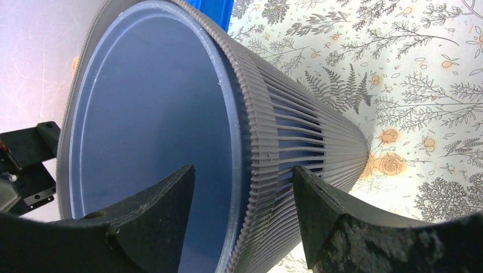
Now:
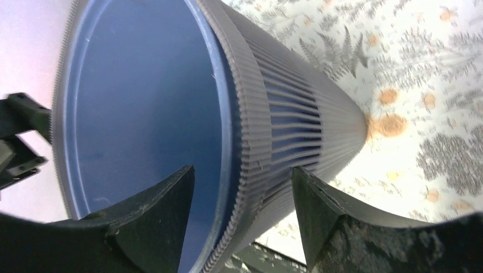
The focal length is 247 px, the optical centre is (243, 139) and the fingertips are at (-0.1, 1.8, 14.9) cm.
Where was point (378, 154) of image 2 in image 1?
[377, 191]
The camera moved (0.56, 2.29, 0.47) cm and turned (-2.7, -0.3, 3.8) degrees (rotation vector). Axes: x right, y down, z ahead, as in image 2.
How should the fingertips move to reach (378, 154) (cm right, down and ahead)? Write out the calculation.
Match in image 1: (377, 191)
Lens distortion: small
Corrected for the turn = (377, 191) rotated by (2.7, 0.3, -3.8) degrees = (380, 170)
Parallax in y = 170 - 154 = 16 px
Pixels from centre = 170 - 139 = 31 px
Depth = (focal length × move down - pixels from centre × move ahead) / parallax = (247 × 2.29 - 31 × 0.47) / 16 = (565.63 - 14.57) / 16 = 551.06 / 16 = 34.4 cm
Right of the camera = (x - centre x) × depth / focal length = (378 - 243) × 34.4 / 247 = 18.8 cm
Down from the camera = (y - centre y) × depth / focal length = (154 - 139) × 34.4 / 247 = 2.1 cm
Offset = (right, down, depth) - fingertips = (18.8, 2.1, 34.4) - (-0.1, 1.8, 14.9) = (18.9, 0.3, 19.5) cm
Between the fingers? no
